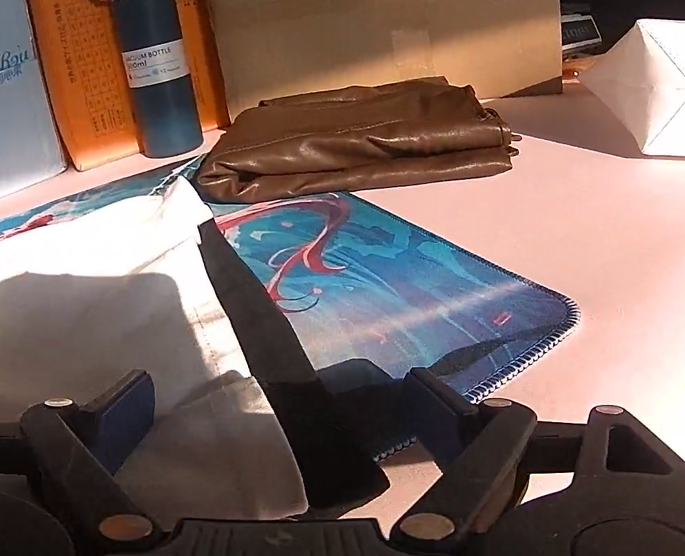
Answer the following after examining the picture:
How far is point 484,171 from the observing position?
347 mm

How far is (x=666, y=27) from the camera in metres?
0.300

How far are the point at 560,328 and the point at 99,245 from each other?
0.223 meters

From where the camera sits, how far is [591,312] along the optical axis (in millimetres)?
201

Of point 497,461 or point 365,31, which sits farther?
point 365,31

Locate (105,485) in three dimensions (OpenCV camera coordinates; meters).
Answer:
(-0.033, 0.031, 0.064)

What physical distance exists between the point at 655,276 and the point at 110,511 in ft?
0.796

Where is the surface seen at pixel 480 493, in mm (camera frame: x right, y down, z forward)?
(21, 31, 68)

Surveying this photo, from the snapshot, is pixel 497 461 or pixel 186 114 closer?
pixel 497 461

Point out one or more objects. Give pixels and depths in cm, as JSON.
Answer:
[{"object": "black trim strip", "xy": [264, 328], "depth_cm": 20.8}]

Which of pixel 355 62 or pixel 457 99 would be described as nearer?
pixel 457 99

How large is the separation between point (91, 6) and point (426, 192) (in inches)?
16.63

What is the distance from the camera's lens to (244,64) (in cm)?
52.6

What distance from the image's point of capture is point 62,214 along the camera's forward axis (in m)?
0.392

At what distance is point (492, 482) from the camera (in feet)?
0.232

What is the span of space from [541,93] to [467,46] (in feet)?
0.395

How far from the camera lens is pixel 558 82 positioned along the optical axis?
58.9cm

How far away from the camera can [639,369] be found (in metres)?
0.167
